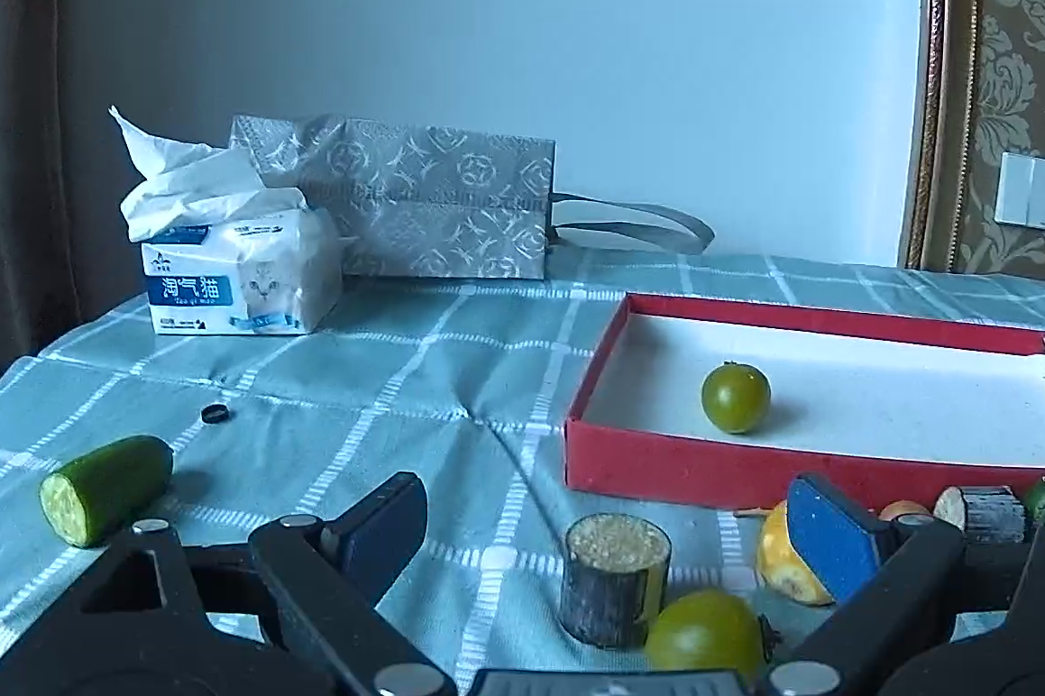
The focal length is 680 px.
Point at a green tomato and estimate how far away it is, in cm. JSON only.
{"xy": [733, 394], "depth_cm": 32.3}
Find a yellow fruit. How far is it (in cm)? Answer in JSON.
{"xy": [783, 572], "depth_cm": 22.3}
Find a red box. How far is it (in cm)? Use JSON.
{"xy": [893, 406], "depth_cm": 37.1}
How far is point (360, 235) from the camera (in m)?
0.521
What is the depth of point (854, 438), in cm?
33.4
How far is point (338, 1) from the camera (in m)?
0.751
